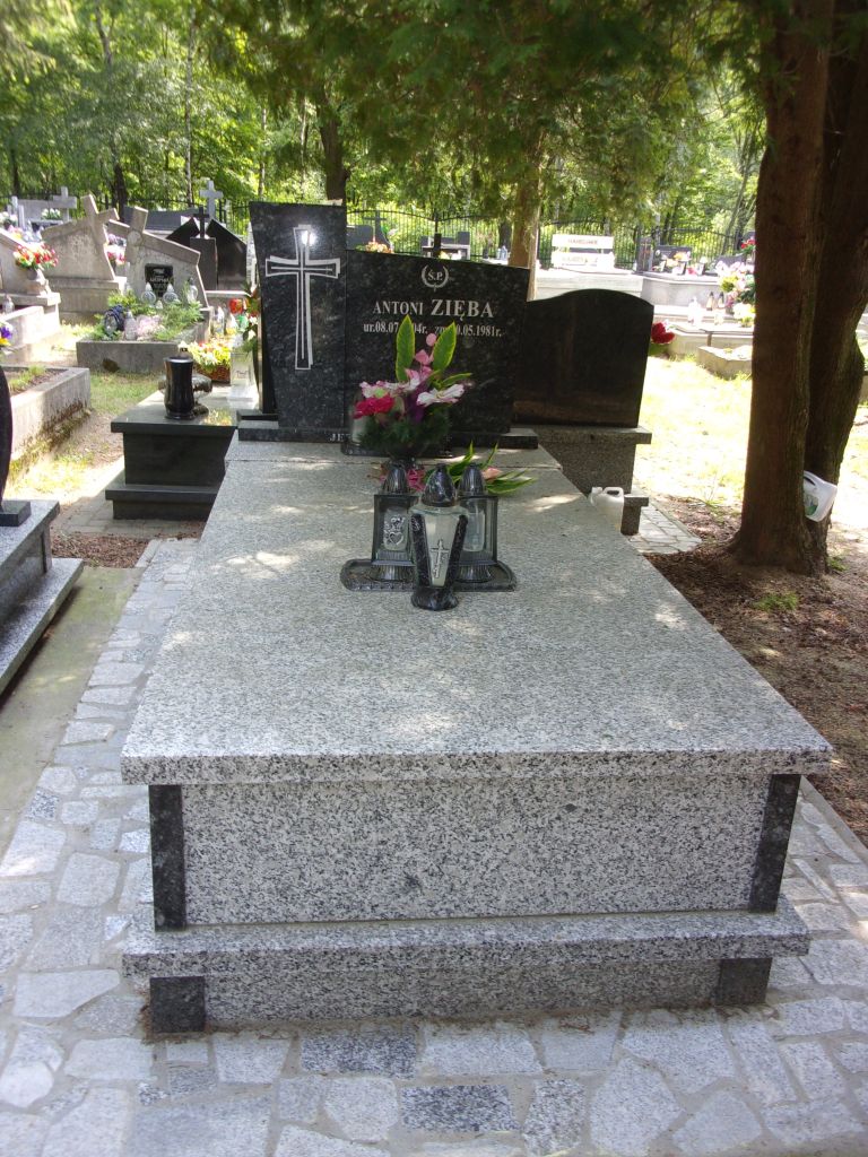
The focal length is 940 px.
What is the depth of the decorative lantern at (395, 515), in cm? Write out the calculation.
Endpoints: (395, 462), (390, 582)
Actual span ≈ 29.8 cm
Span in pixels = √((395 − 390)² + (582 − 462)²) = 120 px
Depth = focal length × actual span / span in pixels = 940 × 29.8 / 120 = 233.4 cm
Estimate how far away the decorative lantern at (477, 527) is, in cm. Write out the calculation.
Endpoints: (476, 462), (477, 590)
Actual span ≈ 32.0 cm
Span in pixels = √((477 − 476)² + (590 − 462)²) = 128 px
Depth = focal length × actual span / span in pixels = 940 × 32.0 / 128 = 235.0 cm
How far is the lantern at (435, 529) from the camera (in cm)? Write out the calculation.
Endpoints: (438, 465), (438, 611)
Actual span ≈ 34.7 cm
Span in pixels = 611 − 465 = 146 px
Depth = focal length × actual span / span in pixels = 940 × 34.7 / 146 = 223.4 cm
